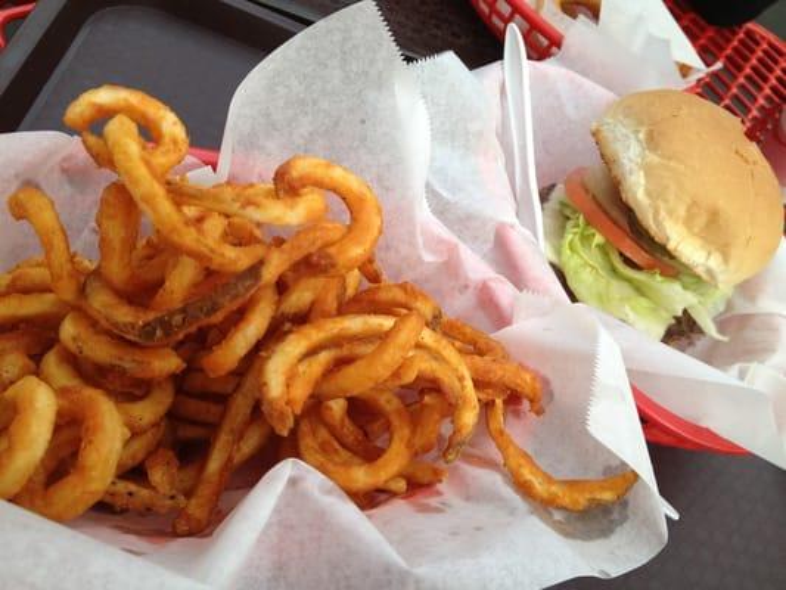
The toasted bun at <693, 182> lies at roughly 581 mm from the camera.
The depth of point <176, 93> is 567 mm.
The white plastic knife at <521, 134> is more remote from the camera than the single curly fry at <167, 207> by 188 mm.
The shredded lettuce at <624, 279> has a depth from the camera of 607 mm.
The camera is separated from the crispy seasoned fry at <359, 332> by 414 mm.
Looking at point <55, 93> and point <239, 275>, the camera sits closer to point <239, 275>.
